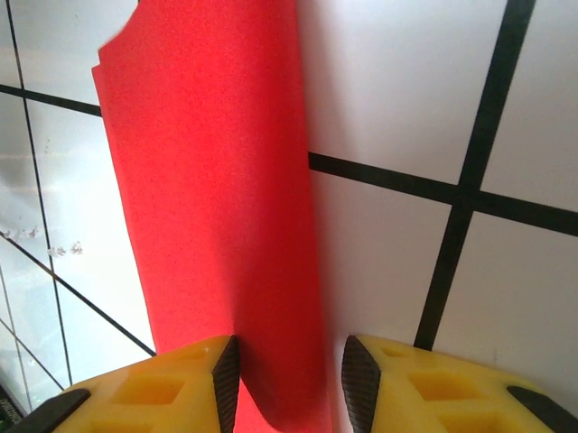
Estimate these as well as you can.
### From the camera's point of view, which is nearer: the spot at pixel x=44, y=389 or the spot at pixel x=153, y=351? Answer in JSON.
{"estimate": "spot at pixel x=153, y=351"}

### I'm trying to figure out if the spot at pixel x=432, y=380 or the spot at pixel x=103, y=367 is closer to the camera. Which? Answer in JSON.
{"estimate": "spot at pixel x=432, y=380"}

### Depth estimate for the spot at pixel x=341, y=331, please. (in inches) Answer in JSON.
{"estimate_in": 3.6}

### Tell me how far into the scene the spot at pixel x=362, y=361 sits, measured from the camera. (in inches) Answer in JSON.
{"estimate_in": 3.2}

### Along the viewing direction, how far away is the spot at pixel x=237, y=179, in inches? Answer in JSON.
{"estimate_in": 3.0}

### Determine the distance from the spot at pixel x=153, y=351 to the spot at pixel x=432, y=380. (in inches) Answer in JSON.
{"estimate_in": 5.0}

